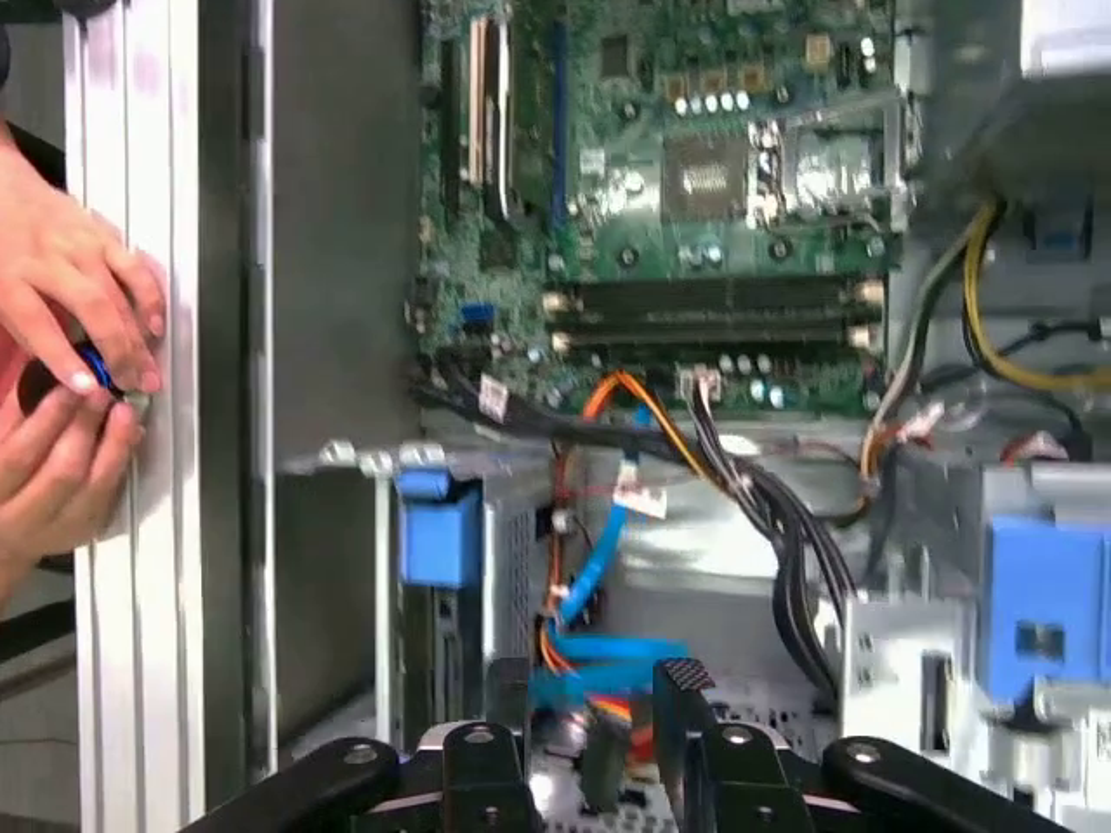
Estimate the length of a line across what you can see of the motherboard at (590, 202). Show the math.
Actual size ≈ 24.4 cm
Edges: (423, 199), (892, 210)
Size in the image = √((892 − 423)² + (210 − 199)²) = 469 px
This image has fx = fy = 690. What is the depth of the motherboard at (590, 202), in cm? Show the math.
Distance from the camera = focal length × actual size / size in the image = 690 × 24.4 / 469 = 35.9 cm
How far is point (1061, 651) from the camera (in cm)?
17.4
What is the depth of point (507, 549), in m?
0.260
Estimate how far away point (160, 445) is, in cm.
47.8
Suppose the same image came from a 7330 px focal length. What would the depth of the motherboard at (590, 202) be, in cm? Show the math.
Distance from the camera = focal length × actual size / size in the image = 7330 × 24.4 / 469 = 381.3 cm
